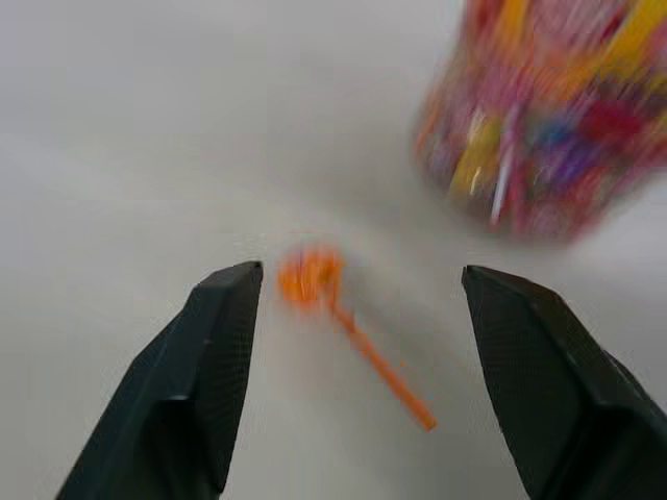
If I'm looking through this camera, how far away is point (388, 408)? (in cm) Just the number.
13.3

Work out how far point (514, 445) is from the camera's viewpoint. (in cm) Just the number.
7.4

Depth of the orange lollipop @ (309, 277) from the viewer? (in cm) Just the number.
16.7

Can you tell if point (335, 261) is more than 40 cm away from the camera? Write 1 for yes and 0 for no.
0

